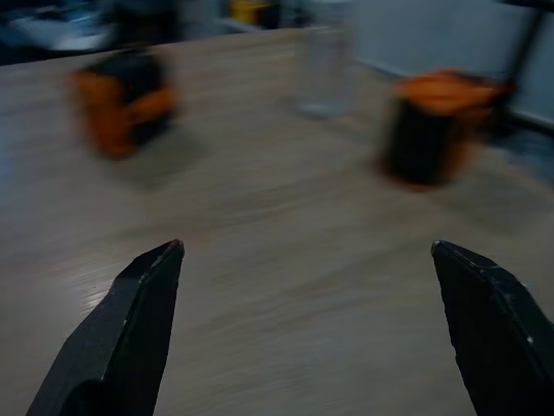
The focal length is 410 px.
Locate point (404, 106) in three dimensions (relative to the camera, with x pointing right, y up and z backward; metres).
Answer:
(0.094, 0.074, -0.302)

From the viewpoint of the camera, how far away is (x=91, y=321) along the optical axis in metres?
0.074

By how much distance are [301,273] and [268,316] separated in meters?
0.036

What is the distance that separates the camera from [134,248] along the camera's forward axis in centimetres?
25.3

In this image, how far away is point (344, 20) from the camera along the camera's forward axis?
35.5 cm

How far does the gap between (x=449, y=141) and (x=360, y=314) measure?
0.498 feet

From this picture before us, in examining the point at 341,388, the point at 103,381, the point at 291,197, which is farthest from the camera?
the point at 291,197

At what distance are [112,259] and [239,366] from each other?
0.104 metres

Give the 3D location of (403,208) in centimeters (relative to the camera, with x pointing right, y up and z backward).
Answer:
(9.2, 0.0, -29.7)

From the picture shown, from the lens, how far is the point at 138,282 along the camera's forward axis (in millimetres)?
80

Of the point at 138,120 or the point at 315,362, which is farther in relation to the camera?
the point at 138,120

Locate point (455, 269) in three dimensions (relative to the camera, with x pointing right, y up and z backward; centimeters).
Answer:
(4.2, -1.5, -9.6)

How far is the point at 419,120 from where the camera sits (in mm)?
295

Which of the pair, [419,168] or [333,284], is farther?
[419,168]

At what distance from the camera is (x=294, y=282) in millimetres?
236

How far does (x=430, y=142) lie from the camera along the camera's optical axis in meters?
0.298

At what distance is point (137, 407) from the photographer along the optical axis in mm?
72

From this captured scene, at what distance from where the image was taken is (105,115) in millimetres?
305

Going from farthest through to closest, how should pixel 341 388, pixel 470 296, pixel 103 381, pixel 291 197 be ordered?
pixel 291 197
pixel 341 388
pixel 470 296
pixel 103 381

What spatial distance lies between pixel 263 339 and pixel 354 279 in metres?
0.066

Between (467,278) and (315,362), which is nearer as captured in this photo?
(467,278)

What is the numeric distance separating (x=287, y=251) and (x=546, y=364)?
19.3 centimetres

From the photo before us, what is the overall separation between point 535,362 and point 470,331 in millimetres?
20
